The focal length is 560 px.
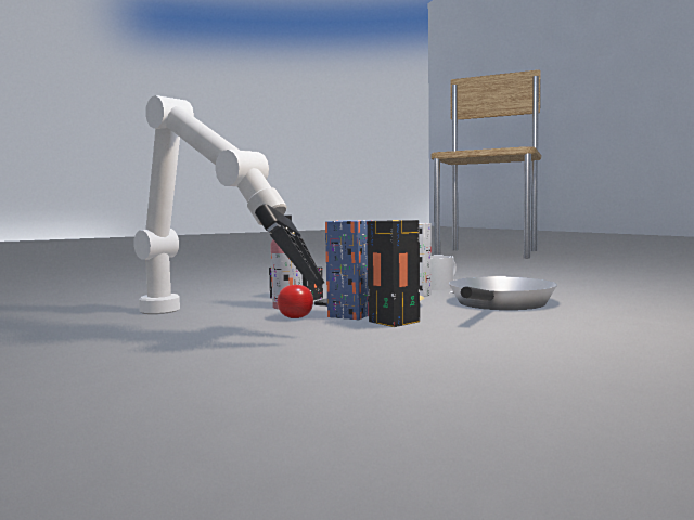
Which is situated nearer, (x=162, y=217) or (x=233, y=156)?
(x=233, y=156)

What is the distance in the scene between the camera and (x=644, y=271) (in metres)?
1.80

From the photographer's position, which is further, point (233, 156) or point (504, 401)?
point (233, 156)

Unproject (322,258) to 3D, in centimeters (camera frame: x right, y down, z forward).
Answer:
(-11.1, -0.7, 252.4)

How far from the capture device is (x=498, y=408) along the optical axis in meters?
0.61

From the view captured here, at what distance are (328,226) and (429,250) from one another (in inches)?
14.46

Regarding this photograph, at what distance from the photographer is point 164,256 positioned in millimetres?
1234

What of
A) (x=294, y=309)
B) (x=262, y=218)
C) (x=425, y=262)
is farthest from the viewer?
(x=425, y=262)

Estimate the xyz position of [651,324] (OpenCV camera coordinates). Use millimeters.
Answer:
(558, 118, 1018)

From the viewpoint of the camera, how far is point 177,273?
202.7 centimetres

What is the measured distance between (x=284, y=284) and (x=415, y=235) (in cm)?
34.3

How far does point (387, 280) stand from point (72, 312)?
2.442 ft

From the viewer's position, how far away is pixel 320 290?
1.38 meters

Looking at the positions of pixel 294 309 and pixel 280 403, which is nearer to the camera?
pixel 280 403

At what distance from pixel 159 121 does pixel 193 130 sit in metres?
0.10

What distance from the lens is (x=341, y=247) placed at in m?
1.12

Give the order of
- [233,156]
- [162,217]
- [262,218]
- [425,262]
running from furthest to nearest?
[425,262], [162,217], [233,156], [262,218]

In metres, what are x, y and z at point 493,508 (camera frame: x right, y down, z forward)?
(0.109, 0.184, 0.411)

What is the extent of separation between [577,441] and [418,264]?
0.57m

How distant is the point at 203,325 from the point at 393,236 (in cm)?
41.2

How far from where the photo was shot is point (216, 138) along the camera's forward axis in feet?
3.48

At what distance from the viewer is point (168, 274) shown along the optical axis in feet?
4.09

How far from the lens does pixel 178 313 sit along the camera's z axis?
1227 mm
